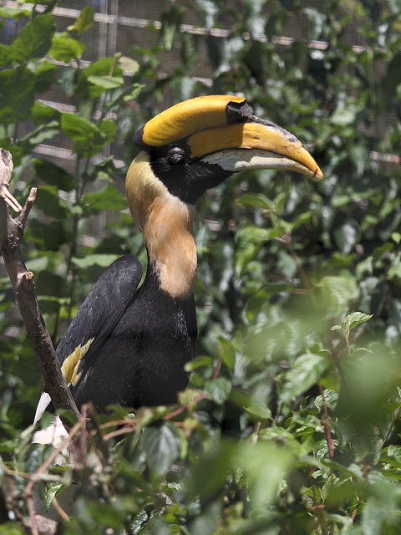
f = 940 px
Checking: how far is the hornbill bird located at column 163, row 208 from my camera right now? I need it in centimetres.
140.0 cm

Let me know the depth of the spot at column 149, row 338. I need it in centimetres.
136.7 cm

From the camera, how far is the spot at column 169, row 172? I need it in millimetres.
1408 mm

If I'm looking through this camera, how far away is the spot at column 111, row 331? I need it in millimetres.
1392 mm

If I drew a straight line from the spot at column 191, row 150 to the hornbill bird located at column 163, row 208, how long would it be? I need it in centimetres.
9.7 cm

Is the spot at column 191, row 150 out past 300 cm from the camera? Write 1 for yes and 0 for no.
0

